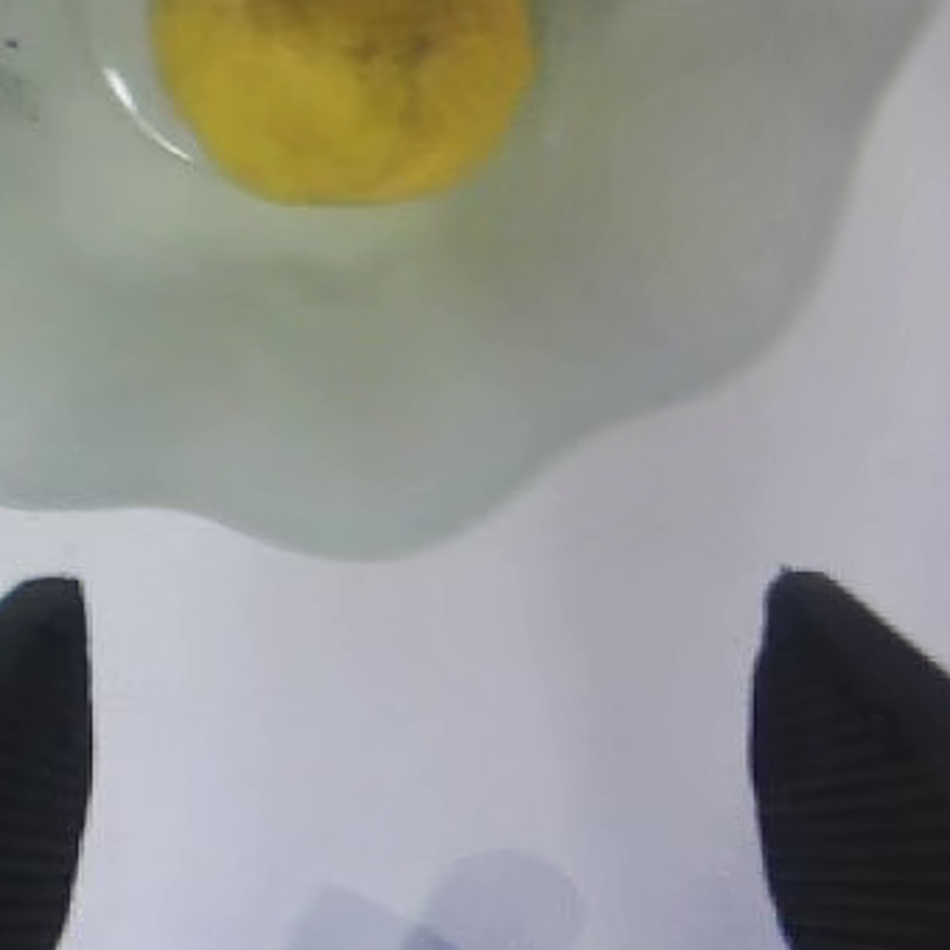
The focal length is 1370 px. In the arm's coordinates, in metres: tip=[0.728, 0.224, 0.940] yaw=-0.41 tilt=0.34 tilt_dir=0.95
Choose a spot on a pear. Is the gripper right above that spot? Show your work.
Pear: at (337, 12)
Going straight down, the gripper lands at: (359, 440)
Gap right in the image ~ -0.006 m
Gap up in the image ~ 0.075 m
Image right, in the arm's axes = (cos(yaw), sin(yaw)) = (cos(-0.41), sin(-0.41)) = (0.917, -0.399)
Image up, in the arm's axes = (-sin(yaw), cos(yaw)) = (0.399, 0.917)
Move = gap right * image right + gap up * image up = -0.006 * (0.917, -0.399) + 0.075 * (0.399, 0.917) = (0.024, 0.071) m
Target = tip + move = (0.728, 0.224) + (0.024, 0.071) = (0.752, 0.295) m
Length of the move = sqrt(0.024**2 + 0.071**2) = 0.075 m
Lined up (within 0.02 m)? 0.075 >= 0.02, so no
